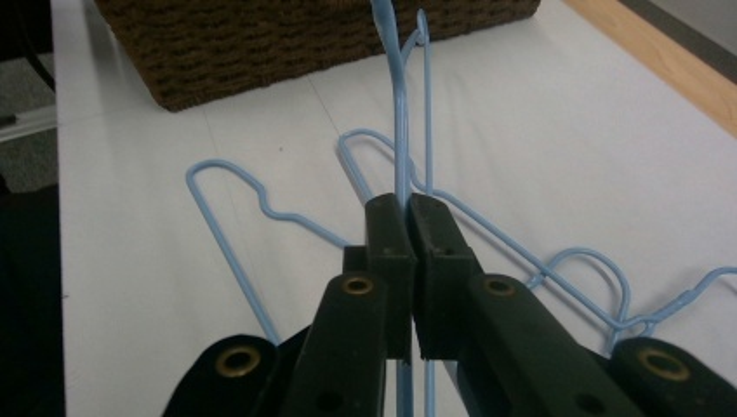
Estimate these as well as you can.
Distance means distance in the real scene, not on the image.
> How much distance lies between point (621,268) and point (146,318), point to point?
29.7 centimetres.
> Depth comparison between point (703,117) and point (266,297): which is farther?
Point (703,117).
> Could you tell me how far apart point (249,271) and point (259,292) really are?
1.6 centimetres.
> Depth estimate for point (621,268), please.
24.5 centimetres.
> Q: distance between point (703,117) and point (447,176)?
23.7 centimetres.
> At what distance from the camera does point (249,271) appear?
23.6 centimetres.
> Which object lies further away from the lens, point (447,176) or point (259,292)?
Point (447,176).
